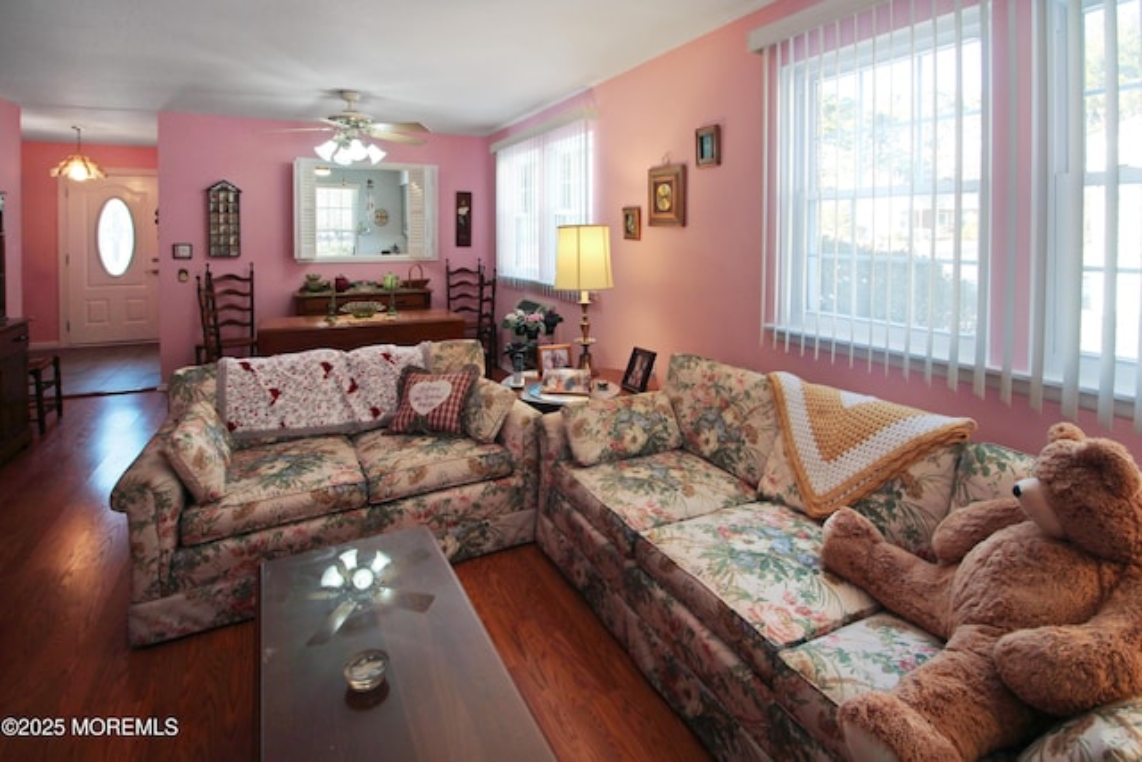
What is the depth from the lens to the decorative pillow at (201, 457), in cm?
238.9
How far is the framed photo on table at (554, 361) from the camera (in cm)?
374.8
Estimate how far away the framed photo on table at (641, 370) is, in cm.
350.6
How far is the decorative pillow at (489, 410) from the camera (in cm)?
307.6
